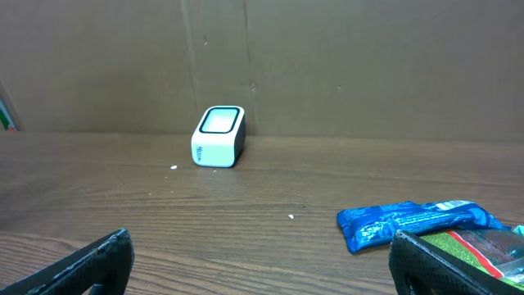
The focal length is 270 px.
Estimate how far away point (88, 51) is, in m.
0.671
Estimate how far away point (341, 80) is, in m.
0.563
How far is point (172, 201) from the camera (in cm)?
43.7
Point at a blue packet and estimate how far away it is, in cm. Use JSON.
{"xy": [370, 224], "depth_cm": 31.9}
